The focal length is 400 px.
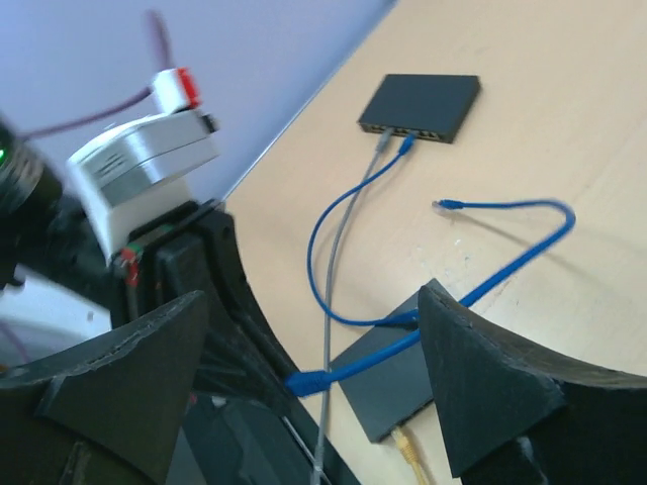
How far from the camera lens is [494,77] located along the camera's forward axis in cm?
54.2

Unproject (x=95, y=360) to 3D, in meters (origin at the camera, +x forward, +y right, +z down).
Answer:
(0.083, -0.048, 0.024)

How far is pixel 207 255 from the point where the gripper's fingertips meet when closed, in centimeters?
8.6

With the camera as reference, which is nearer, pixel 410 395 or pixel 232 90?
pixel 410 395

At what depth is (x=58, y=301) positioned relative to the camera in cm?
45.5

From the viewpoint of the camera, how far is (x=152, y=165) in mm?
155

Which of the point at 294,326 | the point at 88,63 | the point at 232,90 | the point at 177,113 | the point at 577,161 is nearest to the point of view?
the point at 177,113

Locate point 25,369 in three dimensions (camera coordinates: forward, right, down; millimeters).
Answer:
(79, -60, 25)

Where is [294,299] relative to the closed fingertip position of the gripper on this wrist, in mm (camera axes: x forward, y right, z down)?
(409, -38, 56)

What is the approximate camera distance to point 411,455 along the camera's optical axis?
377 mm

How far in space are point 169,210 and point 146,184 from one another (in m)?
0.052

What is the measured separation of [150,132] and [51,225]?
0.107m

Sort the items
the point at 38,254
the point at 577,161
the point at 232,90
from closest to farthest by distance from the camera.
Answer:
the point at 38,254
the point at 577,161
the point at 232,90

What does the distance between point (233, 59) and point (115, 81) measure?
196 millimetres

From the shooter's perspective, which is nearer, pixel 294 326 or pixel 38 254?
pixel 38 254

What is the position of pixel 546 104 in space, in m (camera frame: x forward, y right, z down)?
(0.482, 0.269, -0.172)

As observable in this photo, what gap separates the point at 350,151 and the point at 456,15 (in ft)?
0.921

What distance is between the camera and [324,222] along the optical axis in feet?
1.949

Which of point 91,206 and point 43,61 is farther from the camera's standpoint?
point 43,61

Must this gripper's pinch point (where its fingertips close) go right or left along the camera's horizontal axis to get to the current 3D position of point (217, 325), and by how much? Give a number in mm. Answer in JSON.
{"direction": "left", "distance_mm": 51}

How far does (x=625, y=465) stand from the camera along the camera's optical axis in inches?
2.01

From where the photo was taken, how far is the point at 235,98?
0.729 m

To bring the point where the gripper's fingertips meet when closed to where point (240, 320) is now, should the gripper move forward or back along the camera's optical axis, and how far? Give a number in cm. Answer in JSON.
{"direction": "forward", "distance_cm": 7.4}

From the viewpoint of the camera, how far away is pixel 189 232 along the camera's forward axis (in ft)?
0.679

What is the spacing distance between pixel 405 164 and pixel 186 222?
0.410 m

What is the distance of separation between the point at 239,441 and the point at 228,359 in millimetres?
342

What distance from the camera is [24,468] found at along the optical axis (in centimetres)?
6.3
